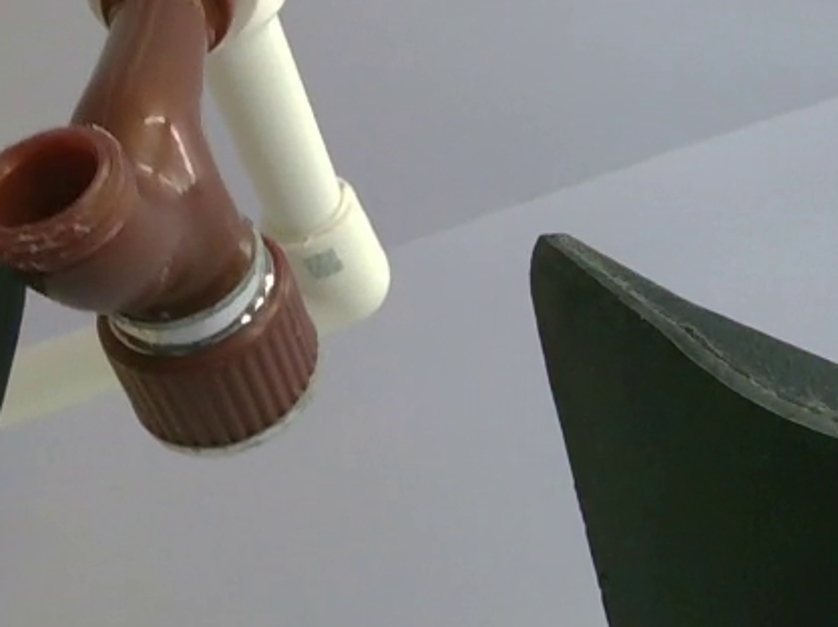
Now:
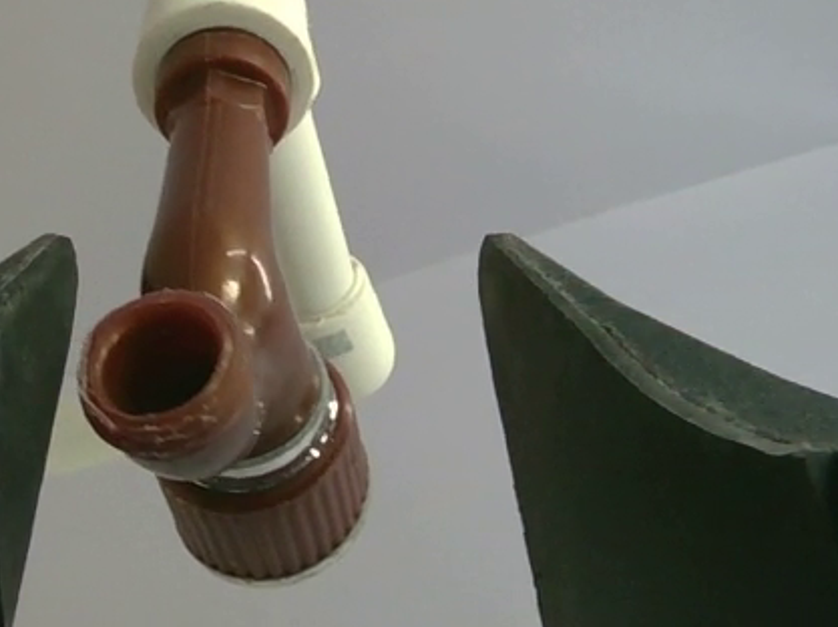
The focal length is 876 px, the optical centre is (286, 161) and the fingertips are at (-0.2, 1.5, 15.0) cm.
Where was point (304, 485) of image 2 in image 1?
[239, 348]
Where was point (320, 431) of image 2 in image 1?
[254, 298]
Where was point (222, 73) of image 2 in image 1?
out of view
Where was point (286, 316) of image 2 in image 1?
[216, 190]
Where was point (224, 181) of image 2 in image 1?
[150, 58]
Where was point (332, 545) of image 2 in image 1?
[277, 413]
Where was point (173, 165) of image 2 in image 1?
[108, 49]
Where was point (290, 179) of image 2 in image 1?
[264, 97]
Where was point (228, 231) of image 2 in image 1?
[148, 101]
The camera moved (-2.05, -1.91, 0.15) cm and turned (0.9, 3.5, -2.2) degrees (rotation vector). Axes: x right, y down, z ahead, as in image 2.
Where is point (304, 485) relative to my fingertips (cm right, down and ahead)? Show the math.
Same point in image 1: (239, 348)
Lens distortion: small
Corrected for the turn = (239, 348) rotated by (-0.9, -3.5, 2.2) degrees = (177, 360)
Disparity in x = 177 − 304 = -127 px
Pixels from centre = 177 − 286 = -109 px
Depth = (focal length × move right − pixels from centre × move ahead) ÷ disparity = (876 × (-2.05) − (-109) × 0.15) ÷ (-127) = (-1795.8 − (-16.35)) ÷ (-127) = -1779.45 ÷ (-127) = 14.0 cm
Right of the camera = (x − centre x) × depth ÷ focal length = (304 − 286) × 14.0 ÷ 876 = 0.3 cm
Down from the camera = (y − centre y) × depth ÷ focal length = (485 − 161) × 14.0 ÷ 876 = 5.2 cm
From the fingertips = (right, down, depth) − fingertips = (0.3, 5.2, 14.0) − (-0.2, 1.5, 15.0) = (0.5, 3.7, -1.0) cm
Would closing now pinch that exact spot? maybe
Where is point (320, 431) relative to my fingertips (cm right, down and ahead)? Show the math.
Same point in image 1: (254, 298)
Lens distortion: small
Corrected for the turn = (254, 298) rotated by (-0.9, -3.5, 2.2) degrees = (195, 310)
Disparity in x = 195 − 320 = -125 px
Pixels from centre = 195 − 286 = -91 px
Depth = (focal length × move right − pixels from centre × move ahead) ÷ disparity = (876 × (-2.05) − (-91) × 0.15) ÷ (-125) = (-1795.8 − (-13.65)) ÷ (-125) = -1782.15 ÷ (-125) = 14.3 cm
Right of the camera = (x − centre x) × depth ÷ focal length = (320 − 286) × 14.3 ÷ 876 = 0.6 cm
Down from the camera = (y − centre y) × depth ÷ focal length = (431 − 161) × 14.3 ÷ 876 = 4.4 cm
From the fingertips = (right, down, depth) − fingertips = (0.6, 4.4, 14.3) − (-0.2, 1.5, 15.0) = (0.8, 2.9, -0.7) cm
Would closing now pinch that exact spot? maybe
